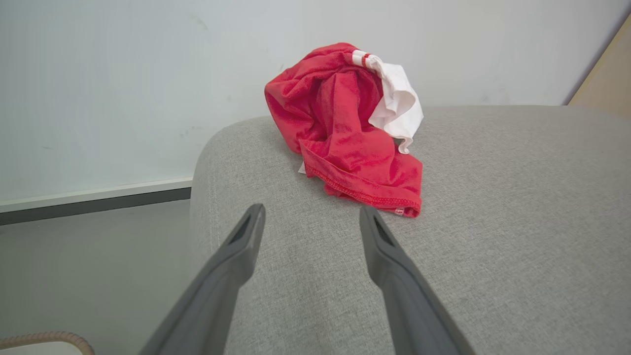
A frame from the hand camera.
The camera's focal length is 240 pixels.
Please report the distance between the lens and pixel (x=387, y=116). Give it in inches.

8.9 in

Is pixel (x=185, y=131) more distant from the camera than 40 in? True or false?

False

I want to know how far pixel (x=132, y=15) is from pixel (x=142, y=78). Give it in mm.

109 mm

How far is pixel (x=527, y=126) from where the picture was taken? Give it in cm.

33.9 cm

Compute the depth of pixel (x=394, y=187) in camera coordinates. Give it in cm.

20.8 cm

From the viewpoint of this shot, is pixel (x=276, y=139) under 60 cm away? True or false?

True

